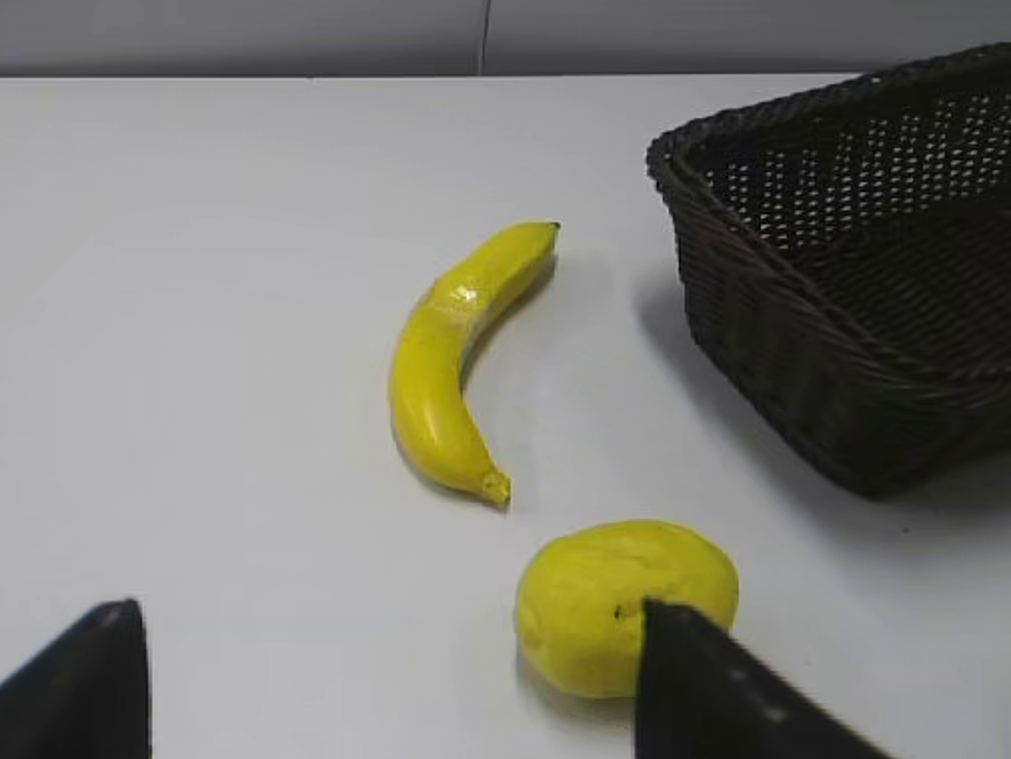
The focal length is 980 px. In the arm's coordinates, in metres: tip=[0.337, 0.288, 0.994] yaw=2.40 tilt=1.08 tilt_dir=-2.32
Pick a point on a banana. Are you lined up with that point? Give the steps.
Banana: at (455, 357)
Going straight down, the gripper lands: below the picture
Gap right in the picture ≈ 0.039 m
Gap up in the picture ≈ 0.280 m
Picture right, in the arm's axes = (cos(yaw), sin(yaw)) = (cos(2.40), sin(2.40)) = (-0.737, 0.675)
Picture up, in the arm's axes = (-sin(yaw), cos(yaw)) = (-0.675, -0.737)
Move = gap right · picture right + gap up · picture up = 0.039 · (-0.737, 0.675) + 0.280 · (-0.675, -0.737) = (-0.218, -0.180) m
Target = tip + move = (0.337, 0.288) + (-0.218, -0.180) = (0.119, 0.108) m
Distance to move = √((-0.218)² + (-0.180)²) = 0.283 m
Lined up (within 0.02 m)? 0.283 ≥ 0.02, so no
